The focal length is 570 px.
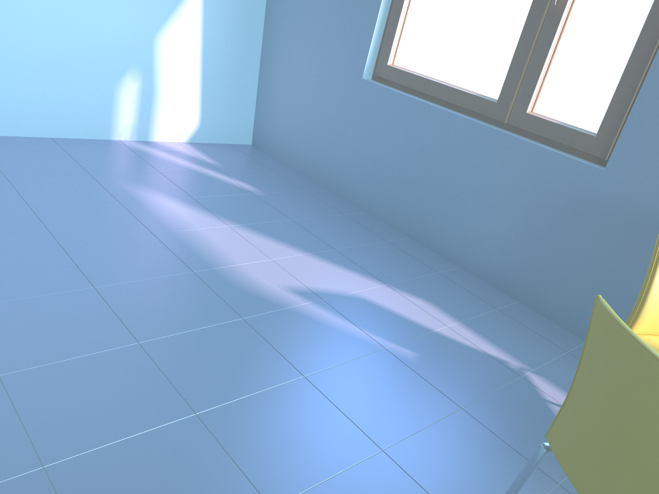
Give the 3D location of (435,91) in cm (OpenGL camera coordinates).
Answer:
(56, 82, -300)

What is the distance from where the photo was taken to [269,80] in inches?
154

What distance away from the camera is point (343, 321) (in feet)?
7.14

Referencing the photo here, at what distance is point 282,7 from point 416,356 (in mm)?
2642

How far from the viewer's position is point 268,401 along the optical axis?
167 centimetres

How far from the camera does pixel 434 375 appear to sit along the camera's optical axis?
6.52 feet

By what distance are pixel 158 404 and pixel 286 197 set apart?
6.24 ft

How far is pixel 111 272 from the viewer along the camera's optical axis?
82.8 inches

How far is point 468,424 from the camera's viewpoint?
179 centimetres

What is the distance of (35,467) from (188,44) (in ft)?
9.50

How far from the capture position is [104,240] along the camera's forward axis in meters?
2.31

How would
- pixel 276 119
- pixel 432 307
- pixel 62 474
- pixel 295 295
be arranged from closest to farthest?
pixel 62 474 < pixel 295 295 < pixel 432 307 < pixel 276 119

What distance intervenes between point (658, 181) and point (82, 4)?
2.95 meters

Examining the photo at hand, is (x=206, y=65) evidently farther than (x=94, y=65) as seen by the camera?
Yes

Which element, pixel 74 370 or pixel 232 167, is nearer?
pixel 74 370

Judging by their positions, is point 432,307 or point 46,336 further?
point 432,307

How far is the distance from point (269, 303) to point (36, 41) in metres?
2.03

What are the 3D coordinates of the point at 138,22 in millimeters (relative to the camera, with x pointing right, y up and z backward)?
(-1112, 1307, -3316)

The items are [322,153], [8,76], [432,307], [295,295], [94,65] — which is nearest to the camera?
[295,295]

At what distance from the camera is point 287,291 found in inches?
90.0

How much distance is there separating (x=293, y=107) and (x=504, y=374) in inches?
91.7

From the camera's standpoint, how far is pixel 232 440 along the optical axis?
4.90ft

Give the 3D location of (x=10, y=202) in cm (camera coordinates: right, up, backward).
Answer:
(-135, 19, -242)
